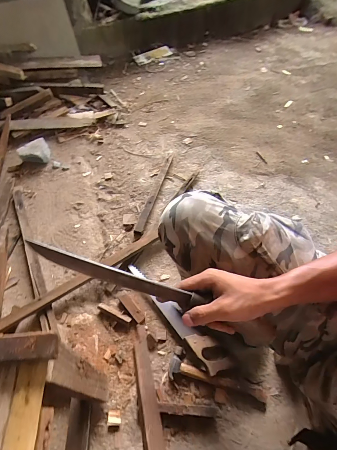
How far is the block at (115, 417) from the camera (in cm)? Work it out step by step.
Endpoints: (114, 410), (114, 425)
True span ≈ 3.7 cm
Apparent span = 425 - 410 = 15 px
Focal length ≈ 260 px
Depth = focal length · true span / apparent span = 260 · 3.7 / 15 = 64.1 cm
